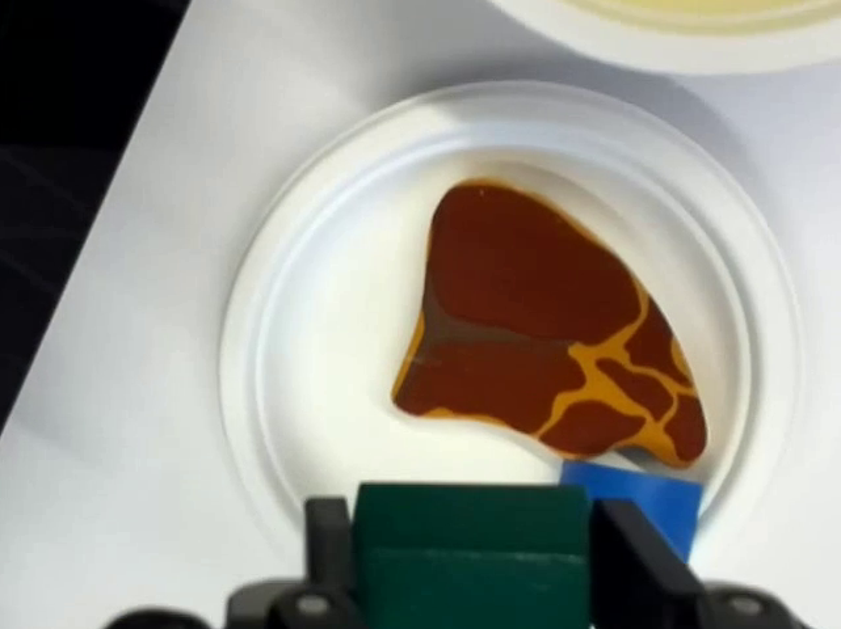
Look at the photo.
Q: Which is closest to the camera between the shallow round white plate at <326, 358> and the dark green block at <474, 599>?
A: The dark green block.
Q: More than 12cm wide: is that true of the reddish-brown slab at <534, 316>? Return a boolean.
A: False
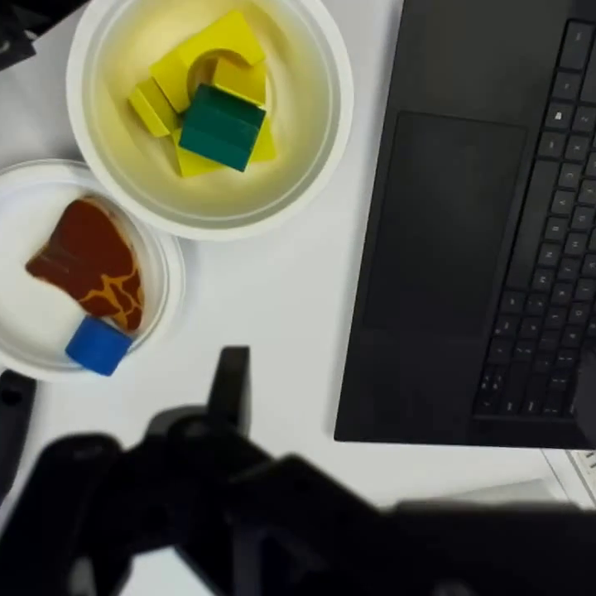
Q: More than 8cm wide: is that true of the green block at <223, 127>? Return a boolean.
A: False
